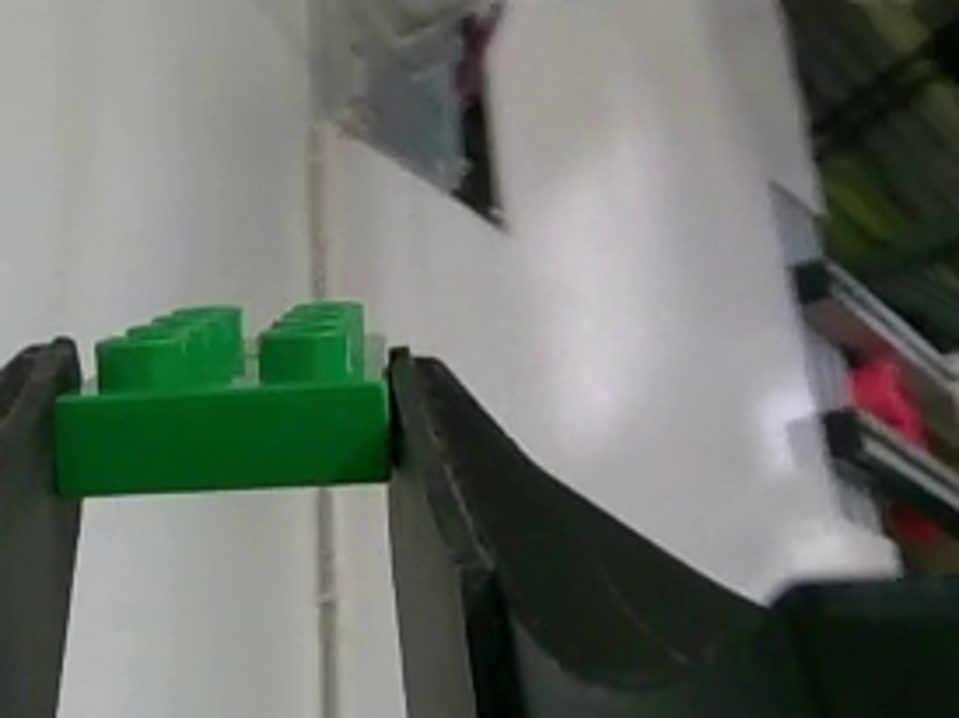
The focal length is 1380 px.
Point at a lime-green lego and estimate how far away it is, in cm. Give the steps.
Pixel: (183, 422)
Opposite edges: (61, 405), (386, 391)
Span in pixels = sqrt((386 - 61)^2 + (405 - 391)^2) = 325 px
True span: about 3.0 cm
Distance from the camera = focal length * true span / span in pixels = 1380 * 3.0 / 325 = 12.7 cm
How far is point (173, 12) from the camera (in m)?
0.48
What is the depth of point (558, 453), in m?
0.59
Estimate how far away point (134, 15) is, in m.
0.47
